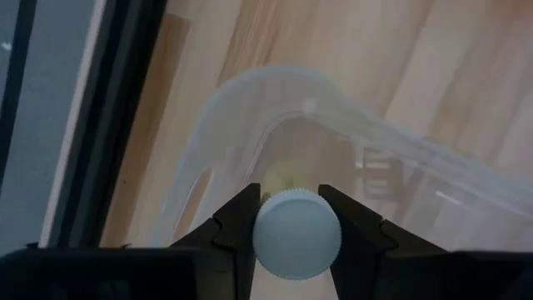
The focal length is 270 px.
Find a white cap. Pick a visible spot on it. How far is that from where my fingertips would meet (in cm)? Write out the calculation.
Where the fingertips would meet: pixel (293, 199), depth ≈ 11.0 cm
White cap: pixel (296, 227), depth ≈ 7.3 cm
Forward = object depth - fingertip depth = 7.3 - 11.0 = -3.7 cm
Right of the fingertips ≈ -0.2 cm
Down from the fingertips ≈ 0.1 cm
Distance = √(forward² + right² + down²) = √((-3.7)² + (-0.2)² + 0.1²) = 3.7 cm
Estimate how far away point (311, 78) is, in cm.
13.8
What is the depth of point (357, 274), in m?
0.070
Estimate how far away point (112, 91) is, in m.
0.128
